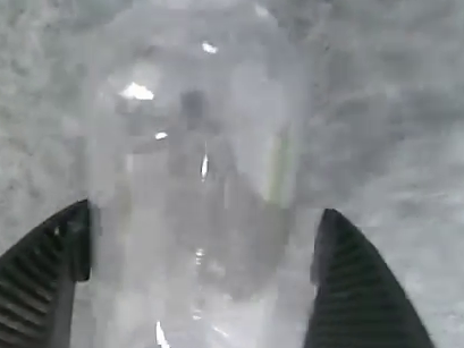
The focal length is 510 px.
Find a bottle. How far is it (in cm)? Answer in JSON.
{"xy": [197, 93], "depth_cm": 11.0}
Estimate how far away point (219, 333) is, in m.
0.141
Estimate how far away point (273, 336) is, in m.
0.141
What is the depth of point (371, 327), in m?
0.088
